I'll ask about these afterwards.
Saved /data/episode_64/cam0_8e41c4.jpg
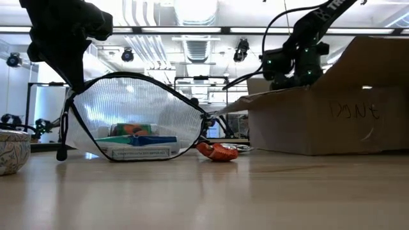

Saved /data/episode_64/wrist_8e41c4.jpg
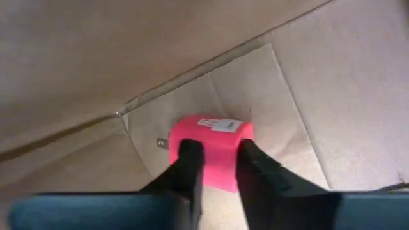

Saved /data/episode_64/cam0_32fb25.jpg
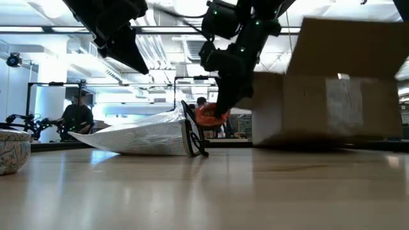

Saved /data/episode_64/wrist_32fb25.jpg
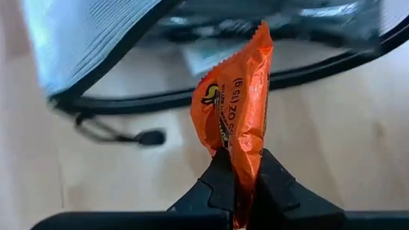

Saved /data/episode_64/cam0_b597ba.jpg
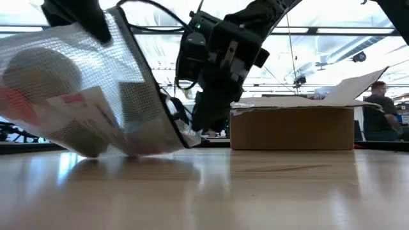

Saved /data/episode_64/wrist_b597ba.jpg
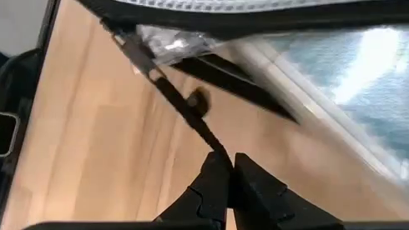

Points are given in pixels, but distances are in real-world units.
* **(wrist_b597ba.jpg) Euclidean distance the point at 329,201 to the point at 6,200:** 316 mm.
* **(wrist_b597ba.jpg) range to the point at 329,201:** 136 mm.
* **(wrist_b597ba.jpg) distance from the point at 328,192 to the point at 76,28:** 278 mm.
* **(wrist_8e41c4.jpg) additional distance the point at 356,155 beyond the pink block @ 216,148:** 21 mm.
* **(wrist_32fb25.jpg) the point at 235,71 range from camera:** 98 mm.
